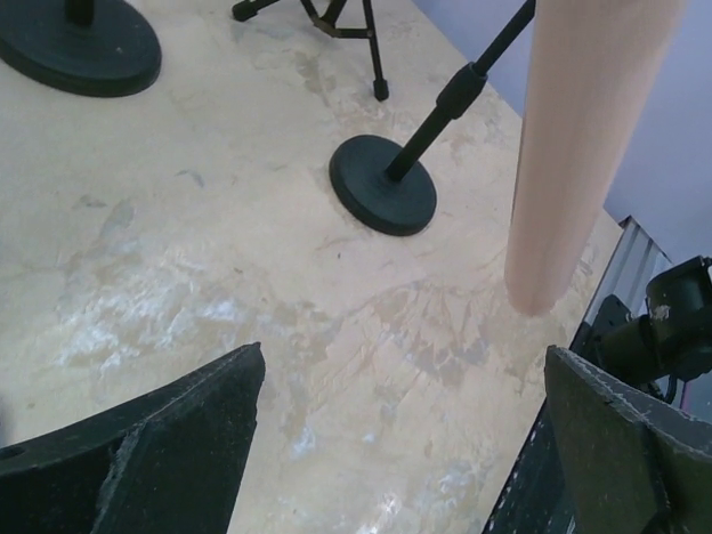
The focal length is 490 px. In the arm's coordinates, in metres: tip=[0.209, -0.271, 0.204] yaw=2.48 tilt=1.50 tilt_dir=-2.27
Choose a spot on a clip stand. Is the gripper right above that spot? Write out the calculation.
Clip stand: pixel (81, 45)
Spot straight below the gripper: (238, 493)
Error right in the image ≈ -0.182 m
Error up in the image ≈ 0.271 m
Image right, in the arm's axes = (cos(yaw), sin(yaw)) = (cos(2.48), sin(2.48)) = (-0.789, 0.614)
Image up, in the arm's axes = (-sin(yaw), cos(yaw)) = (-0.614, -0.789)
Move = error right * image right + error up * image up = -0.182 * (-0.789, 0.614) + 0.271 * (-0.614, -0.789) = (-0.023, -0.326) m
Goal = tip + move = (0.209, -0.271) + (-0.023, -0.326) = (0.186, -0.597) m
Length of the move = sqrt((-0.023)^2 + (-0.326)^2) = 0.327 m
Lined up (within 0.02 m)? 0.327 >= 0.02, so no
